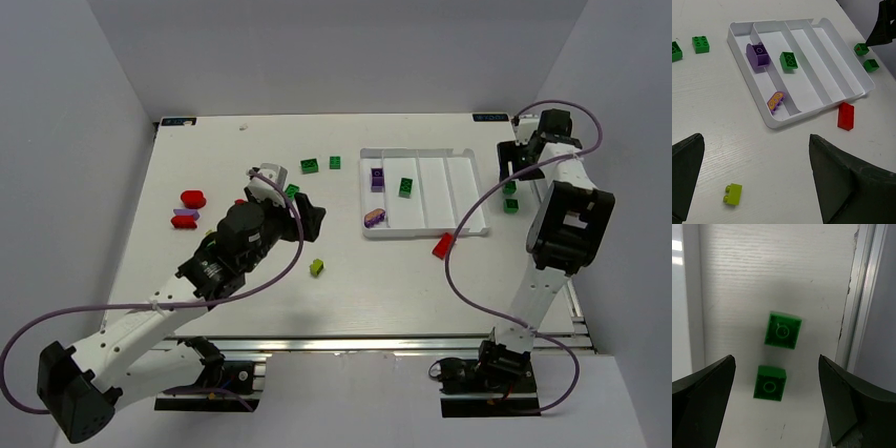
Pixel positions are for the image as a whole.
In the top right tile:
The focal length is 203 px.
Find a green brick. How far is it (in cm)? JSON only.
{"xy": [788, 60], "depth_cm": 50.4}
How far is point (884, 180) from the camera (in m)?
0.065
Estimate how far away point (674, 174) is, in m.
0.101
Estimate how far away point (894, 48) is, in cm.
66.3
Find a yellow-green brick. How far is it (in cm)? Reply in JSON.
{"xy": [733, 194], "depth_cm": 32.9}
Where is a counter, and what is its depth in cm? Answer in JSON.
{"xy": [720, 119], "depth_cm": 41.1}
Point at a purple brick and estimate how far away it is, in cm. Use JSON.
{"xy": [758, 56], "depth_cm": 45.2}
